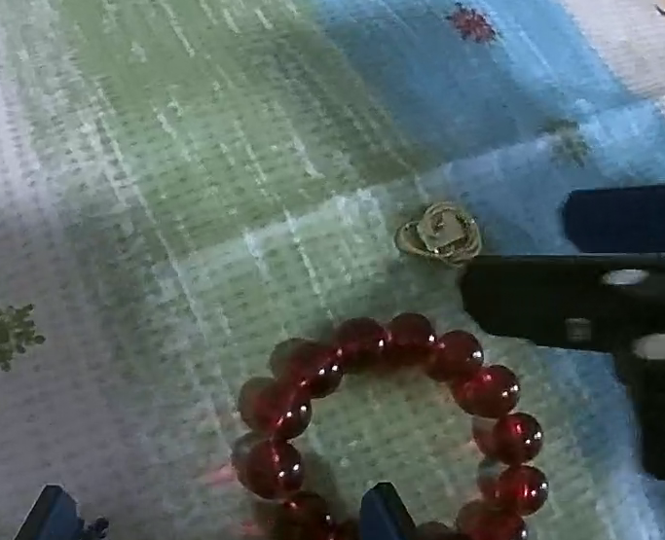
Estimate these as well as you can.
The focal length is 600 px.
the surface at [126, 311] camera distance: 0.14 meters.
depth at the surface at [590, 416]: 0.15 meters.
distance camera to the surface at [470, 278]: 0.13 meters.
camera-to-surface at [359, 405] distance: 0.14 meters.
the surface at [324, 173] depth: 0.17 meters.
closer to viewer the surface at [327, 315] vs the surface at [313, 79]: The surface at [327, 315].
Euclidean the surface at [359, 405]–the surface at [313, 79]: 0.11 meters.
